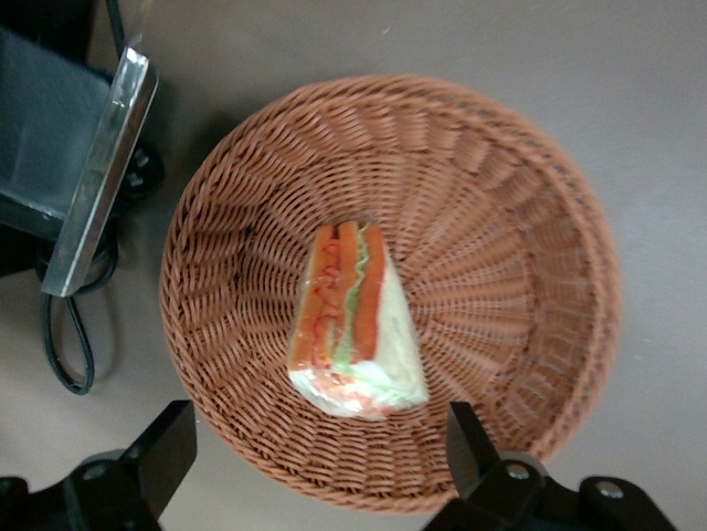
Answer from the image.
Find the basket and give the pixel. column 519, row 221
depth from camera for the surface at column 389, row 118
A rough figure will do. 26 centimetres.
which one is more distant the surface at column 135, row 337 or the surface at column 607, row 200 The surface at column 135, row 337.
